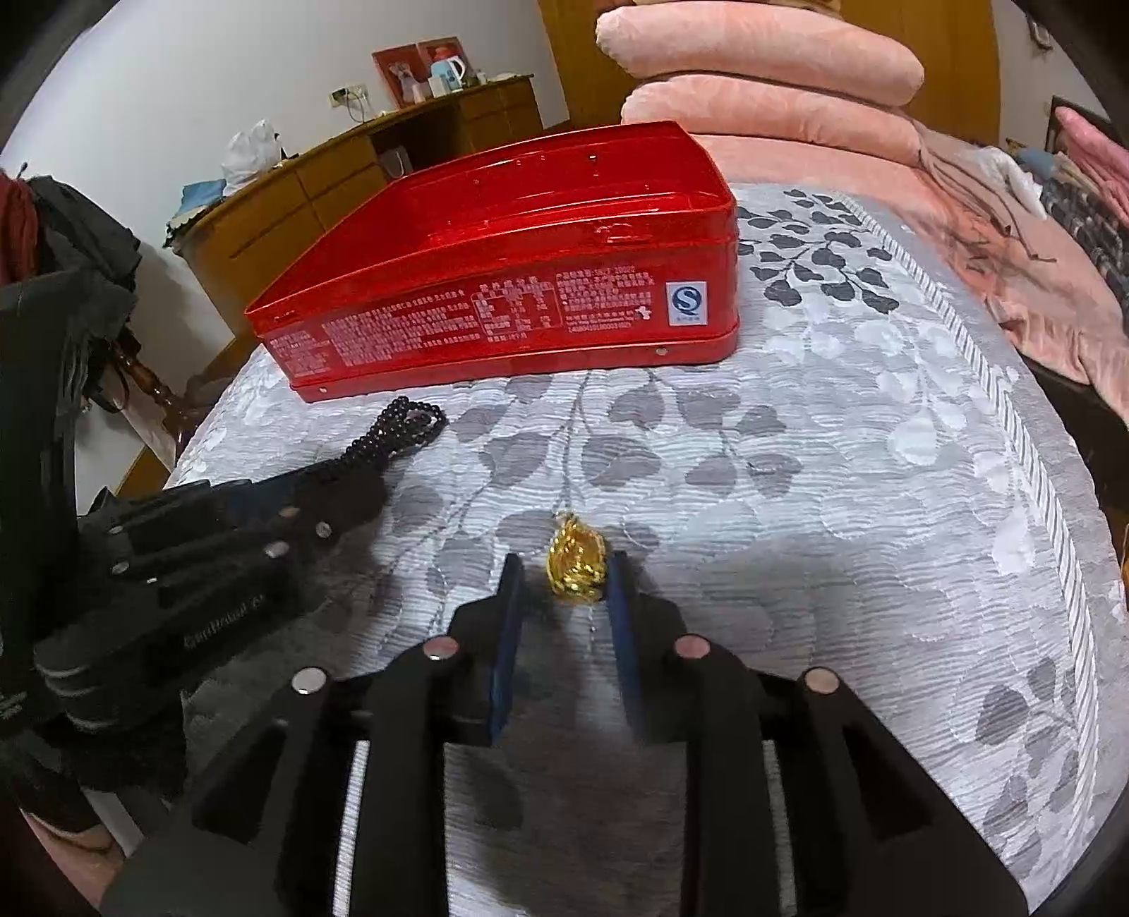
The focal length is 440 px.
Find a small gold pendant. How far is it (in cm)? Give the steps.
Pixel: (578, 552)
Edge pixels: (569, 597), (586, 525)
Span in pixels = sqrt((586 - 569)^2 + (597 - 525)^2) = 74 px
Actual span ≈ 2.2 cm
Distance = focal length * actual span / span in pixels = 440 * 2.2 / 74 = 13.1 cm
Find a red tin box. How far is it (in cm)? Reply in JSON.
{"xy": [586, 250], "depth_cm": 14.0}
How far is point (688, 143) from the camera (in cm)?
23.4
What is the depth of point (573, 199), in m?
0.319
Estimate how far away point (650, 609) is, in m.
0.090
